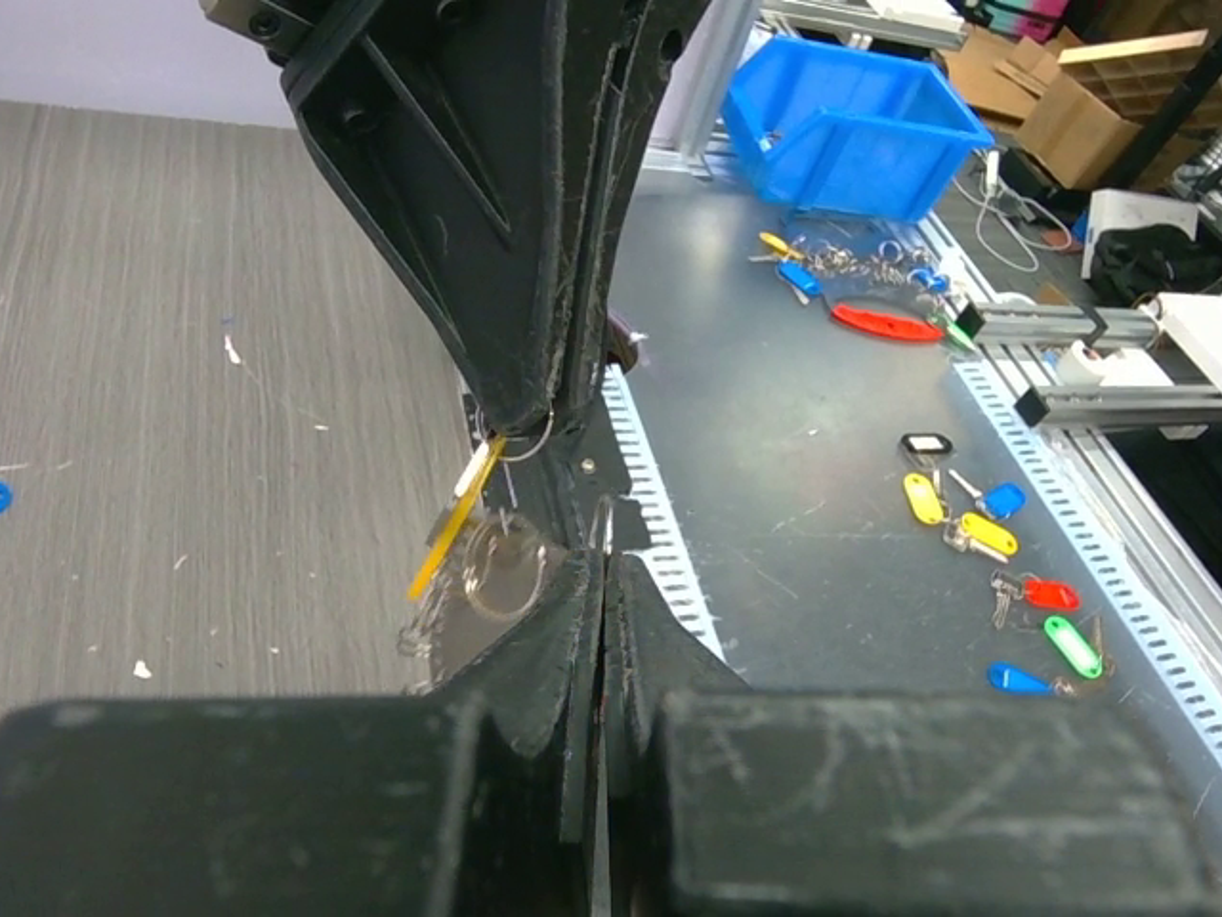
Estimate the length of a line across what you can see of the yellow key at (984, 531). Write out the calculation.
Physical size ≈ 5.0 cm
Edges: (961, 519), (1018, 550)
Size in the image = sqrt((1018 - 961)^2 + (550 - 519)^2) = 65 px
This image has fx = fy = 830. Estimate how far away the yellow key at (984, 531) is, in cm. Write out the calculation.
Distance = focal length * physical size / size in the image = 830 * 5.0 / 65 = 63.8 cm
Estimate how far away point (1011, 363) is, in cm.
80.3
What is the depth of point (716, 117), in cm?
87.3
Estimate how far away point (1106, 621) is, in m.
0.614
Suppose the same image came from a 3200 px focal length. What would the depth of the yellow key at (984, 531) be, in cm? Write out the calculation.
Distance = focal length * physical size / size in the image = 3200 * 5.0 / 65 = 246.2 cm
